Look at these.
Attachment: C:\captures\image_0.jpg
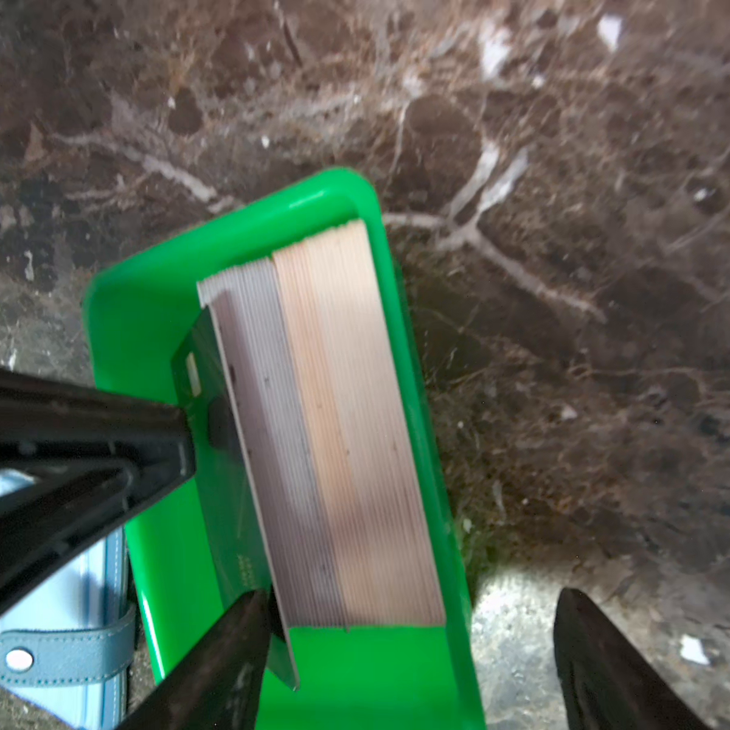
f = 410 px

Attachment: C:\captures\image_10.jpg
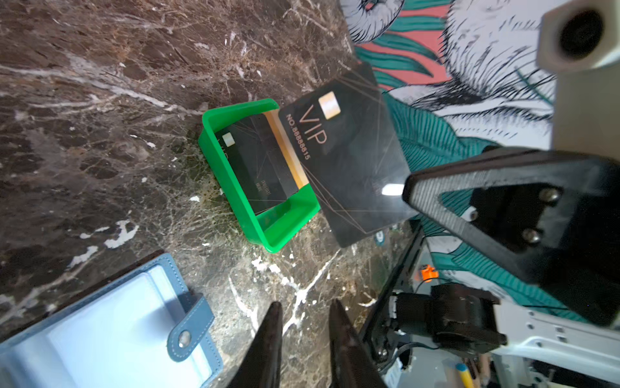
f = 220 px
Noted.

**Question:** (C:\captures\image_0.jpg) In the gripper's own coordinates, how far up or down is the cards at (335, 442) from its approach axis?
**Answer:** Nudge it 0.034 meters up.

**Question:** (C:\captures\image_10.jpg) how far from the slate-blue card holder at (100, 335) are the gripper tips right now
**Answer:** Distance is 0.140 meters.

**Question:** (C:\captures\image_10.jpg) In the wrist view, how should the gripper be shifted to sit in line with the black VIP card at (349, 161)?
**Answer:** Correction is 0.027 meters to the right and 0.045 meters up.

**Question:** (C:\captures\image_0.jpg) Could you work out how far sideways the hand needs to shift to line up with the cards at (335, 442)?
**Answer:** Maybe 0.016 meters to the left.

